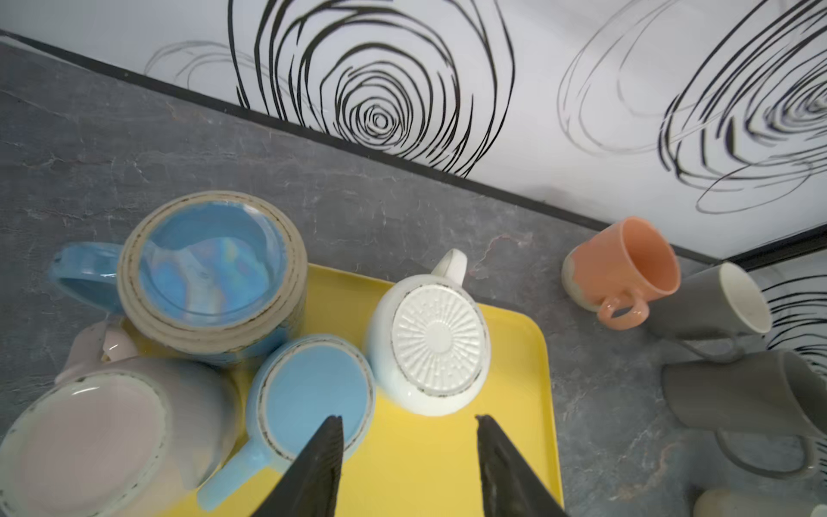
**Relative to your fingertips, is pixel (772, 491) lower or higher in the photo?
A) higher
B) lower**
B

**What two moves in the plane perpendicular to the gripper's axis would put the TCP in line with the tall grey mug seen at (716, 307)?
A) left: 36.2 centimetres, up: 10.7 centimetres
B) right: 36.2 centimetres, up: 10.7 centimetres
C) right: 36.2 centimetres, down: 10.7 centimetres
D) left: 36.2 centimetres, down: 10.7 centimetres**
C

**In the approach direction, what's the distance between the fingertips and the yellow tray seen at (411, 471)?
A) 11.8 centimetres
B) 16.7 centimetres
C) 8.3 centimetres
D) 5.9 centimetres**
C

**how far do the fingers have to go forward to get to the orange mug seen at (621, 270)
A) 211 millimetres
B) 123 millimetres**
A

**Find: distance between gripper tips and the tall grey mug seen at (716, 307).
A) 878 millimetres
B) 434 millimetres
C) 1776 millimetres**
B

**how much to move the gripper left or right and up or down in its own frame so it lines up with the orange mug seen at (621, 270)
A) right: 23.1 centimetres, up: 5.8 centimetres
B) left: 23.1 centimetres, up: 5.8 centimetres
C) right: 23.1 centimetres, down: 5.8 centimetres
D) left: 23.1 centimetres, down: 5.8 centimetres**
C

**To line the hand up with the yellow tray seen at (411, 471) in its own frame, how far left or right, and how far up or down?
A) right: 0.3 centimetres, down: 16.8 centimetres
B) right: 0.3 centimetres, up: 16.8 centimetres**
A

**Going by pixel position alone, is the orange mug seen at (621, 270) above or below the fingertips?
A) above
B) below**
A

